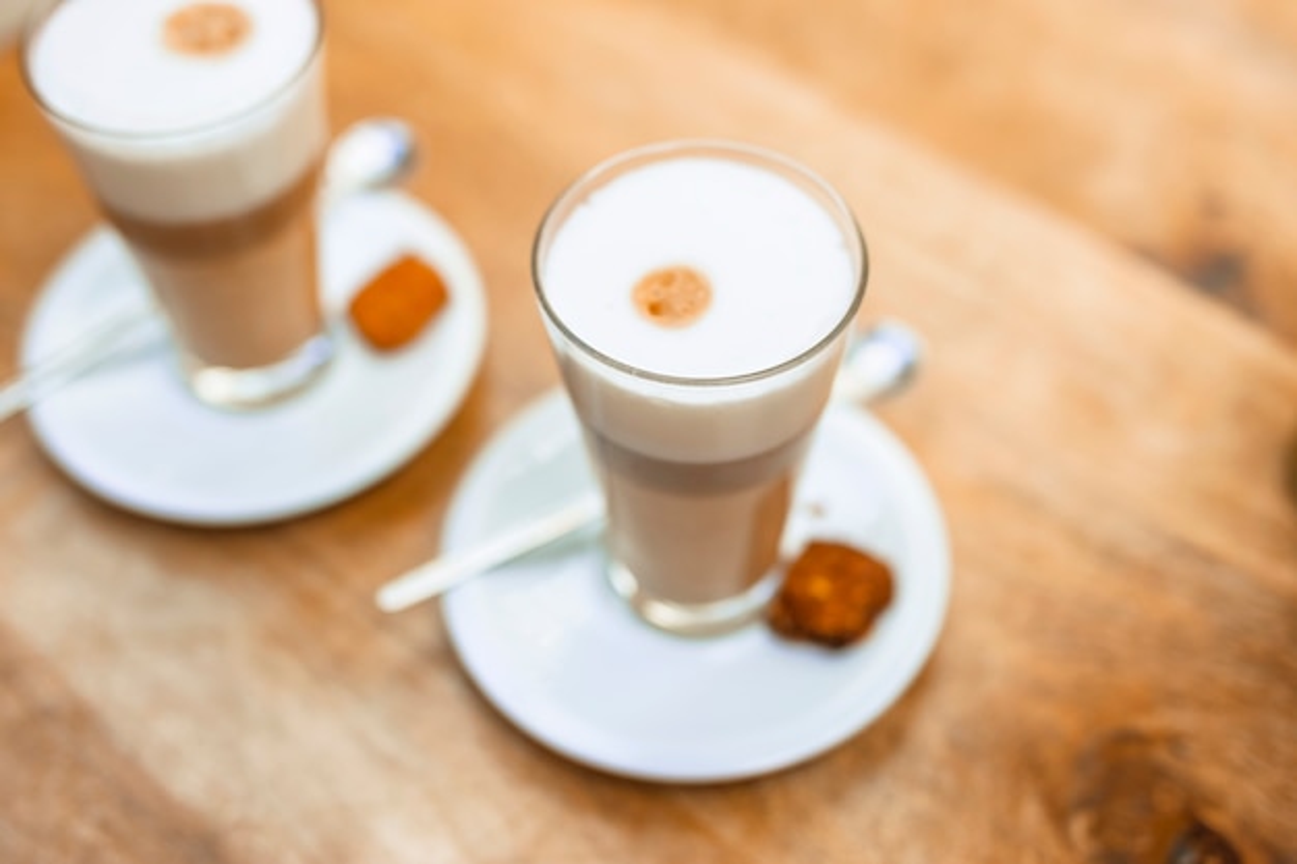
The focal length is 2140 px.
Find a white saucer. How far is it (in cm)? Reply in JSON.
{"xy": [666, 676], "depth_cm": 60.2}
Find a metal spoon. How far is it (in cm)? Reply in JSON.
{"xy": [852, 384], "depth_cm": 64.4}
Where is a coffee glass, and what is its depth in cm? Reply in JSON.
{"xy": [699, 361], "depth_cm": 53.5}
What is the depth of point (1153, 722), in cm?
60.0
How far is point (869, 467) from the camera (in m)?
0.641
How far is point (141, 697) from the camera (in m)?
0.609
